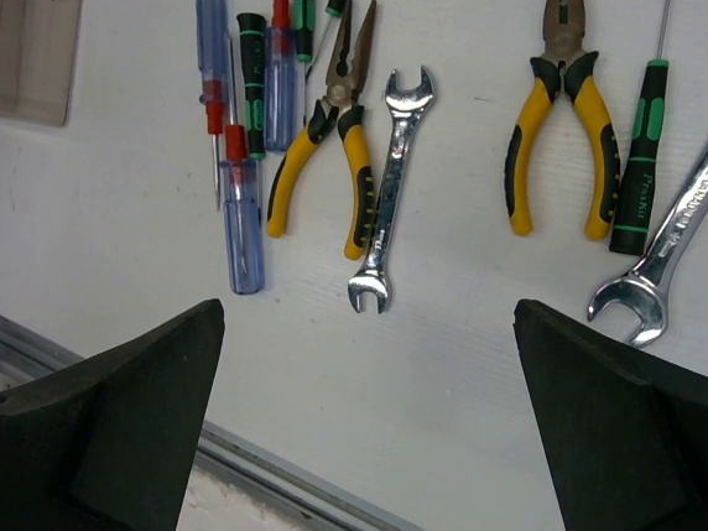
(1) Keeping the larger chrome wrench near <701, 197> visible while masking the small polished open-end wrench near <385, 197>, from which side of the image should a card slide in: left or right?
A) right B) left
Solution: B
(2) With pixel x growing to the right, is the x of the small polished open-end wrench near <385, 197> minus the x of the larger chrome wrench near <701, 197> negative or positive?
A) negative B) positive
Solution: A
